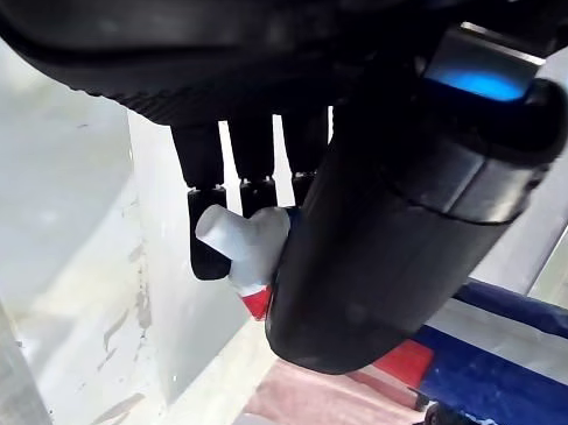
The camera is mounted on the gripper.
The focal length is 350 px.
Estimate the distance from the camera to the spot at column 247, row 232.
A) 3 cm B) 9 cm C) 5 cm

B

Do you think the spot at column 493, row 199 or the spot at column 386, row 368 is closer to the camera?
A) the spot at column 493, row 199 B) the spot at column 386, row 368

A

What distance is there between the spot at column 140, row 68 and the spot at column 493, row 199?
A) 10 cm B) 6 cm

B

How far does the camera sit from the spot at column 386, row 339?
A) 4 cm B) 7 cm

B

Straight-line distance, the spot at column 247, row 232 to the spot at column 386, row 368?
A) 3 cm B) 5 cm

B

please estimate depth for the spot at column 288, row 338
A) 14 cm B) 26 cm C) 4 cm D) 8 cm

D

